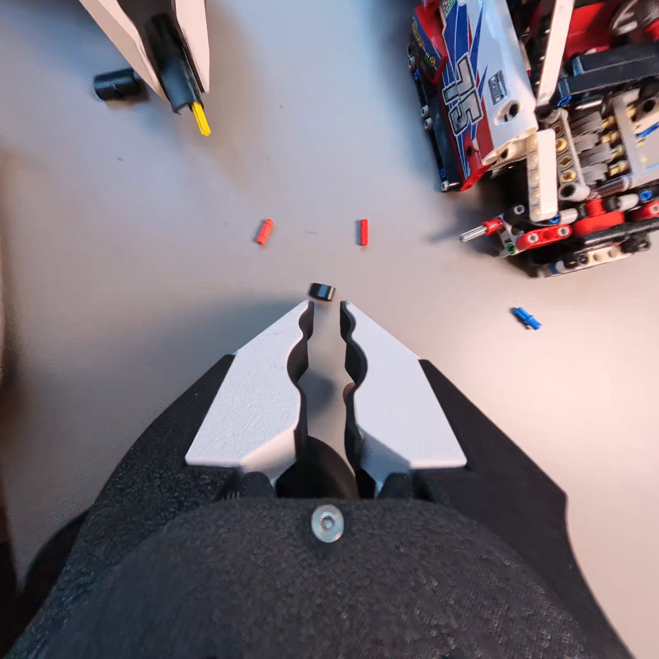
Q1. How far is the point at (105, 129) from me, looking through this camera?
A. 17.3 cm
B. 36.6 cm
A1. A

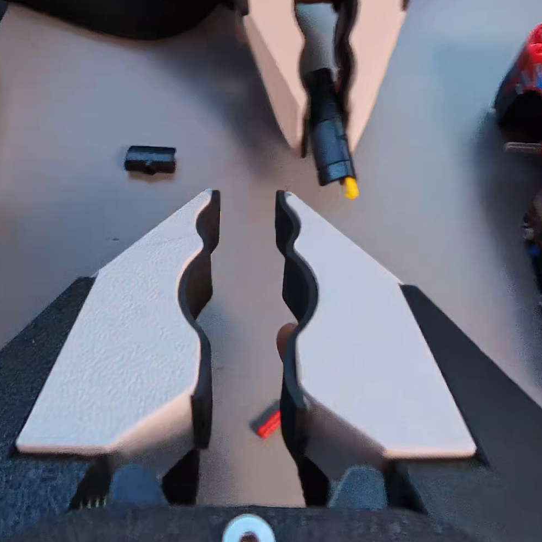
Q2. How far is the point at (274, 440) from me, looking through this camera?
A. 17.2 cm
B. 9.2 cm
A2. A

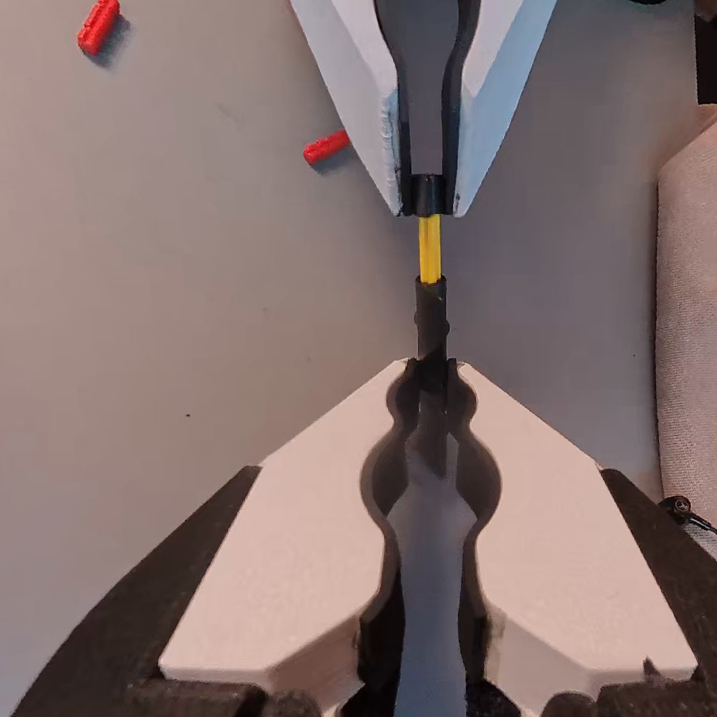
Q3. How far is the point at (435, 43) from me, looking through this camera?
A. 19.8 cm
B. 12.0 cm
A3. A

